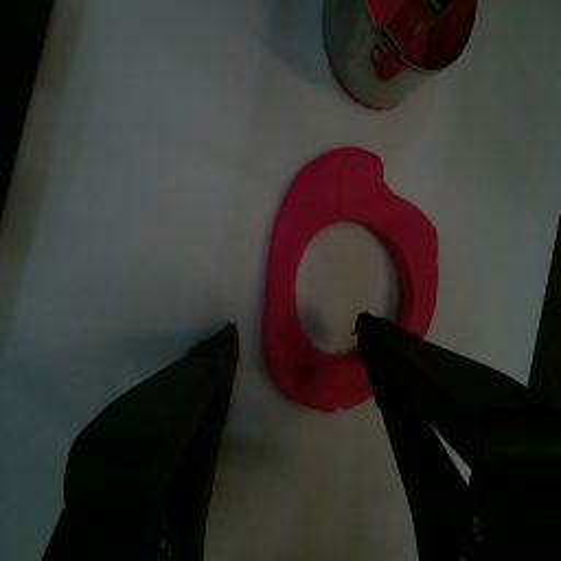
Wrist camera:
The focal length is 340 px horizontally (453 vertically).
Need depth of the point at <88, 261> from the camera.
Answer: around 0.135 m
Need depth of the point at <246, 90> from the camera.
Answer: around 0.150 m
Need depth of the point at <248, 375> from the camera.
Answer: around 0.152 m
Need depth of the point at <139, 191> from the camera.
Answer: around 0.140 m
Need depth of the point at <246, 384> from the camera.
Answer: around 0.152 m
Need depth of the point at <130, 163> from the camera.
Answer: around 0.138 m
